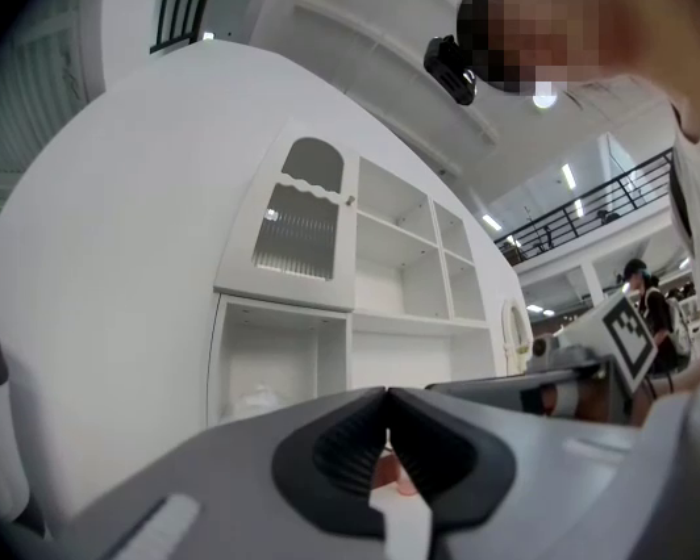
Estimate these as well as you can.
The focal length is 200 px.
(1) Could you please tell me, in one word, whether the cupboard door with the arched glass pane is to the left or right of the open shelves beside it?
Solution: Left
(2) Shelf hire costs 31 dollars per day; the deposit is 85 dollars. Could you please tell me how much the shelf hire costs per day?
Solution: 31 dollars per day
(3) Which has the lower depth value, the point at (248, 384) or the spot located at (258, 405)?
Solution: The spot located at (258, 405)
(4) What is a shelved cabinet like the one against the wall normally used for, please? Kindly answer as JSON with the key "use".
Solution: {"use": "storing and displaying items"}
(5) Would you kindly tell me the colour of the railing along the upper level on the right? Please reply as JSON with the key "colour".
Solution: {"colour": "black"}
